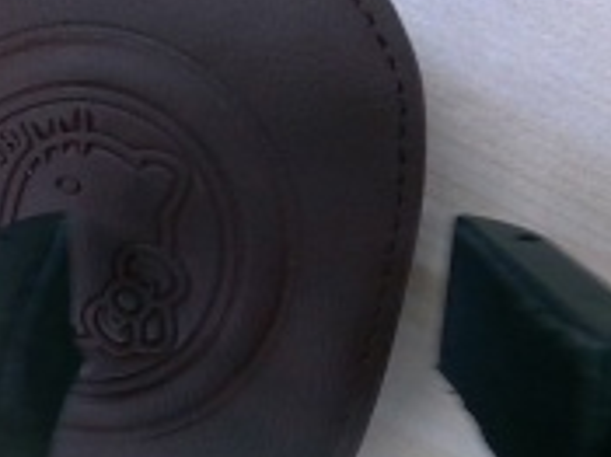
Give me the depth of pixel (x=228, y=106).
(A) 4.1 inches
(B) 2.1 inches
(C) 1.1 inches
A
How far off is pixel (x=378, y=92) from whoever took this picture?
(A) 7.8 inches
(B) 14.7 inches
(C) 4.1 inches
C
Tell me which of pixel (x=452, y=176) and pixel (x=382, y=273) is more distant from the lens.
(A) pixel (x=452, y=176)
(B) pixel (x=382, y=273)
A
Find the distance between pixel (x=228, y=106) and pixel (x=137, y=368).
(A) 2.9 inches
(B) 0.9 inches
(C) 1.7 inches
C
